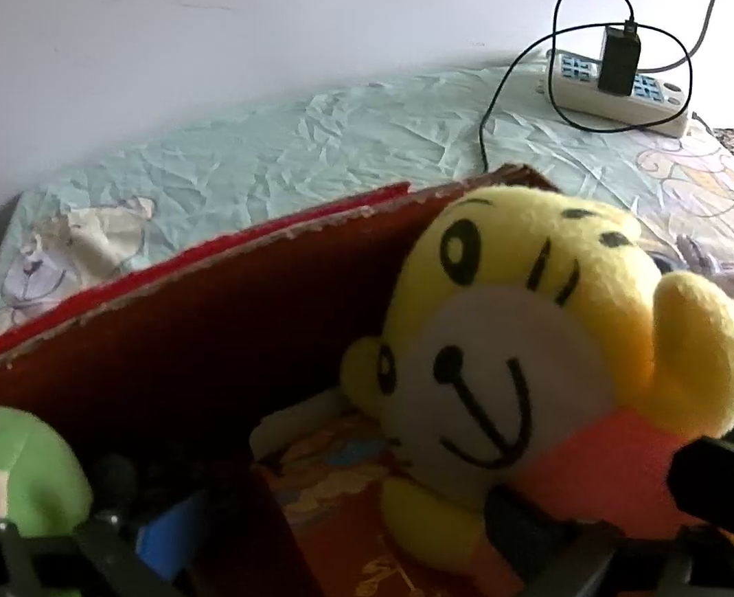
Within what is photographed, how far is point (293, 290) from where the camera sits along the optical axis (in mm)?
185

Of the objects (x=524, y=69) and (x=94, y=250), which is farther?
(x=524, y=69)

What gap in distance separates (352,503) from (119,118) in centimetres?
47.1

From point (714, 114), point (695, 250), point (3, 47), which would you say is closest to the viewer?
point (695, 250)

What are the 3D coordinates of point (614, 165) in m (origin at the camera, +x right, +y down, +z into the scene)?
(0.226, -0.129, 0.425)

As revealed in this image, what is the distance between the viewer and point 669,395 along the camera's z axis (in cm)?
10.8

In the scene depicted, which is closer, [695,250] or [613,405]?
[613,405]

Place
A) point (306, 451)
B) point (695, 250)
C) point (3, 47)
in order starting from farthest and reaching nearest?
point (3, 47) > point (695, 250) > point (306, 451)

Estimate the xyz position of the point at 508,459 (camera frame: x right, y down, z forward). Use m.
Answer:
(0.039, 0.043, 0.132)

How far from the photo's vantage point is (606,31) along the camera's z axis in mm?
427

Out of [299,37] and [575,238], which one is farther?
[299,37]

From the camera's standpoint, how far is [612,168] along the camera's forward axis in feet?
1.383

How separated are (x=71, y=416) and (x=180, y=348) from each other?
0.052 metres

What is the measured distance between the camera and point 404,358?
159 mm

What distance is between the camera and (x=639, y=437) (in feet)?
0.364

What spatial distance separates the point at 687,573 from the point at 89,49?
56.4 cm

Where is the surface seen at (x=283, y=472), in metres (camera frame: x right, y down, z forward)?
(-0.035, 0.072, 0.204)

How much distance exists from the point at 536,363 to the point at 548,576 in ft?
0.206

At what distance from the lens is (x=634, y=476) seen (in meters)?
0.108

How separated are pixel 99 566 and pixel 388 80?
56.3 cm

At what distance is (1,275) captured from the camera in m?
0.375

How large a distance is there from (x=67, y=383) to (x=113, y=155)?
1.340ft

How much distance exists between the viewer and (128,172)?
45.8 centimetres
